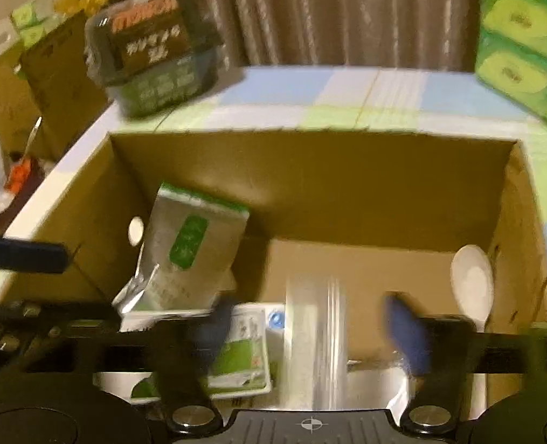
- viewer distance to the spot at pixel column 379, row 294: 13 inches
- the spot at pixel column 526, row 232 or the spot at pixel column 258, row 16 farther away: The spot at pixel column 258, row 16
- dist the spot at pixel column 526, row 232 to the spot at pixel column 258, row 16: 54 inches
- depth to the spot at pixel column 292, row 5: 50 inches
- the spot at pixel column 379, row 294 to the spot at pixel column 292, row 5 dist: 49 inches
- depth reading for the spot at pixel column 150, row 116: 23 inches
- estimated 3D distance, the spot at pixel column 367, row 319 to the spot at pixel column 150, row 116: 18 inches
